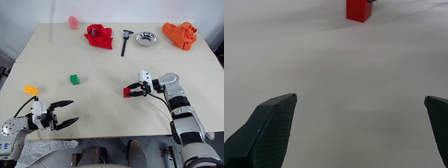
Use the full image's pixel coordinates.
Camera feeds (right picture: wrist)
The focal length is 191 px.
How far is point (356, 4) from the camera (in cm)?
27.6
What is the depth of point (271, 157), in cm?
7.0
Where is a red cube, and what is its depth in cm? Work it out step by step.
Pixel: (358, 5)
Edges: (346, 3), (372, 4)
Size in the image = √((372 - 346)² + (4 - 3)²) = 26 px
Real size ≈ 3.9 cm
Depth = focal length × real size / size in the image = 191 × 3.9 / 26 = 28.6 cm
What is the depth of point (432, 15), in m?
0.308
